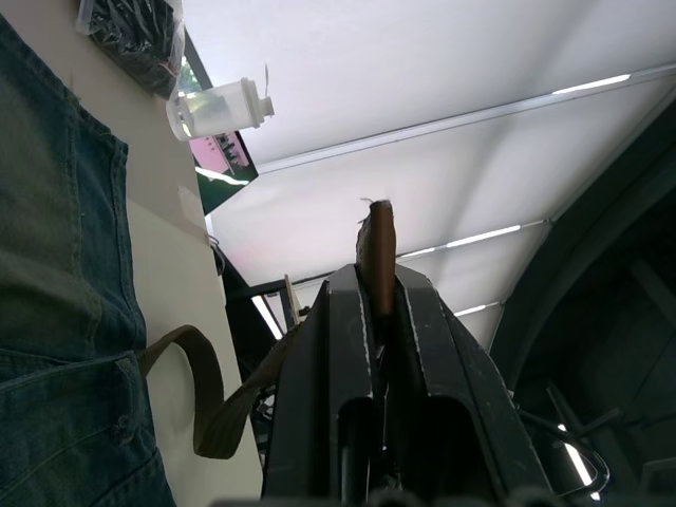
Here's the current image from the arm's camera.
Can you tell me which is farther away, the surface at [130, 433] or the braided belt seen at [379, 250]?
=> the surface at [130, 433]
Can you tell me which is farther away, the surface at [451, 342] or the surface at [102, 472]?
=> the surface at [102, 472]
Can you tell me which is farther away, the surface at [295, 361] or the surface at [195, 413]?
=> the surface at [195, 413]
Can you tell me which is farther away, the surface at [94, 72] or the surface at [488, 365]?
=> the surface at [94, 72]
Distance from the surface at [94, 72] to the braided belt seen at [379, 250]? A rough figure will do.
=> 436 mm
